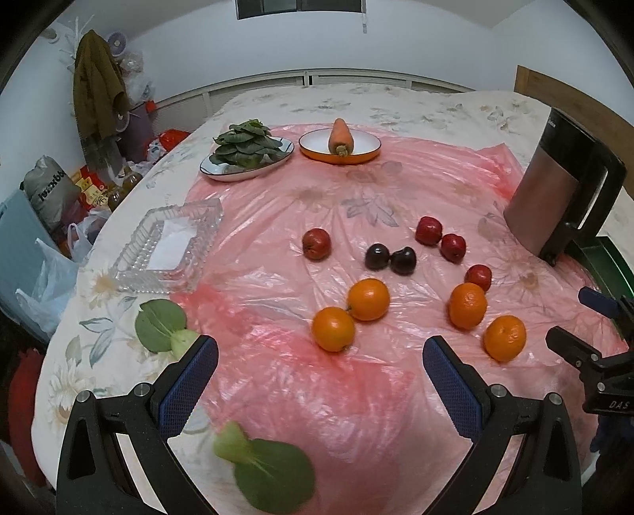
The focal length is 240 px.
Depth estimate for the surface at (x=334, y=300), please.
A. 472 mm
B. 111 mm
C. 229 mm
C
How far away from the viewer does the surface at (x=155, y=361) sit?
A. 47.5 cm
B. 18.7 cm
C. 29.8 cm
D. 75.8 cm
B
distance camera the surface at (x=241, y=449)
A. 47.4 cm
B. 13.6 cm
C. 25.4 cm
B
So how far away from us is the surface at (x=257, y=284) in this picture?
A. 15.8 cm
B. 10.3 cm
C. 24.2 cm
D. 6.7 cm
C
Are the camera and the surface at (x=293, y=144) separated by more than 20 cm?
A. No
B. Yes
B
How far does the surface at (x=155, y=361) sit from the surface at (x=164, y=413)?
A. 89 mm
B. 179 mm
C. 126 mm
B
